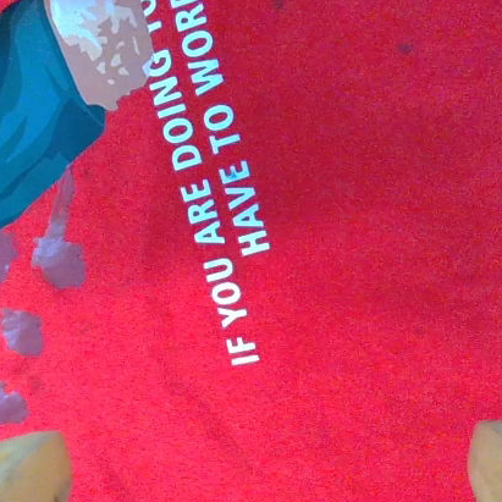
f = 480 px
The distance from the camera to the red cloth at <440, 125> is 12.2 centimeters.
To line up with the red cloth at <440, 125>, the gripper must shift right.
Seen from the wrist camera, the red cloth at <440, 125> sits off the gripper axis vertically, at 5.3 centimeters up.
